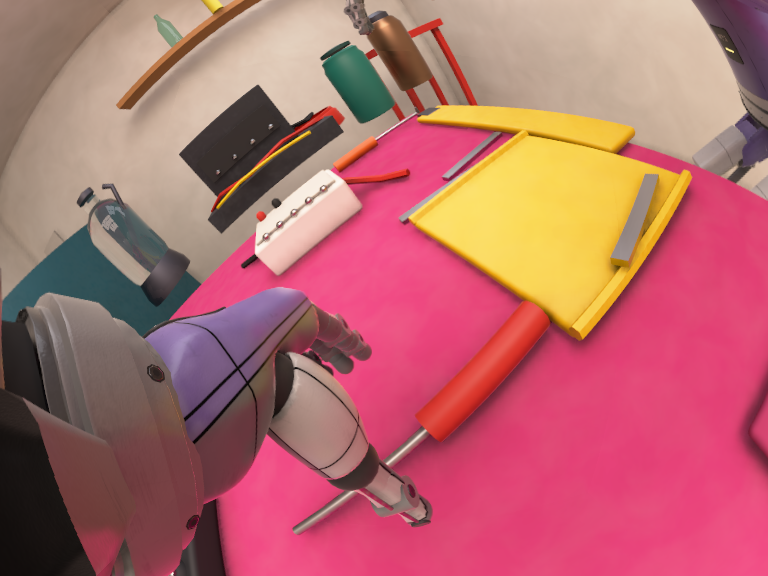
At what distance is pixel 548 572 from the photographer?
11.2cm

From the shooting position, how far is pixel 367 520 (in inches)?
7.95

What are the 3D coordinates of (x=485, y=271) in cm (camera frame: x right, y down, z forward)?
(10.6, -1.7, 30.1)

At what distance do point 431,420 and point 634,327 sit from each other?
7.23 inches

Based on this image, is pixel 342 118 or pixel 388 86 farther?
pixel 388 86

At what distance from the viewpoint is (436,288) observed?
338mm

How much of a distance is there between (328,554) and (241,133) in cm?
149.5

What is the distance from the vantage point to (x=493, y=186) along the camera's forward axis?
37.8 centimetres

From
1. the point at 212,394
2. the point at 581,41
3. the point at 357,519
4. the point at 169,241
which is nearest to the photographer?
the point at 212,394

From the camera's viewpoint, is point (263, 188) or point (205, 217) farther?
point (205, 217)

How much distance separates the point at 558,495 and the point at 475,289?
8.40 inches

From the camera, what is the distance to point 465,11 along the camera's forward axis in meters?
1.465

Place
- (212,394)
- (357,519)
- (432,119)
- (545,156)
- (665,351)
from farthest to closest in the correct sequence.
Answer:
(432,119) > (545,156) > (357,519) > (665,351) > (212,394)

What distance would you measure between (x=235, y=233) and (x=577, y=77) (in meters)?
2.879

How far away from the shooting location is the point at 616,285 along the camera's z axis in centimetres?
19.6

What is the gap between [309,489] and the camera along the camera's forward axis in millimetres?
247

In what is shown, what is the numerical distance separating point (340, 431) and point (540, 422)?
17.6 centimetres

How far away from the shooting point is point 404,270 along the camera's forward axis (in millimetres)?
388

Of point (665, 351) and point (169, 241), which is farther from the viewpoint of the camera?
point (169, 241)

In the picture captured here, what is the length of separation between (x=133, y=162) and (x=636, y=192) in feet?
9.775

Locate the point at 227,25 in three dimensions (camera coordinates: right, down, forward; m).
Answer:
(-1.237, -2.074, 1.508)

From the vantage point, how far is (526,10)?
3.602 ft

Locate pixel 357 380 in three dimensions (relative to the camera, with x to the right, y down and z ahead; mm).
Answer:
(-28, 99, 311)
